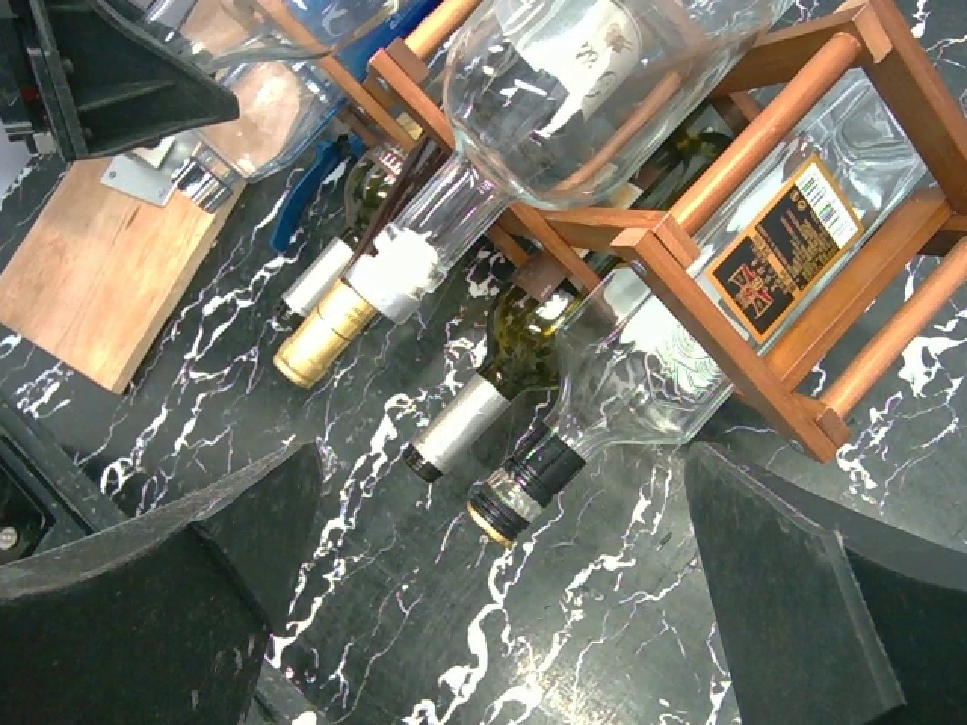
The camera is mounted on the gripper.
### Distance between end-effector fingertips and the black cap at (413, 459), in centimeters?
Roughly 24.6cm.

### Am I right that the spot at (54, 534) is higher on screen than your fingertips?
No.

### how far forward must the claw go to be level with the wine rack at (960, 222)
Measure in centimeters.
Approximately 13.9cm.

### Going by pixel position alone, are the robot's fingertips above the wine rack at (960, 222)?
No.

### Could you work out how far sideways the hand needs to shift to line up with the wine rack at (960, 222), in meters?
About 0.193m right.

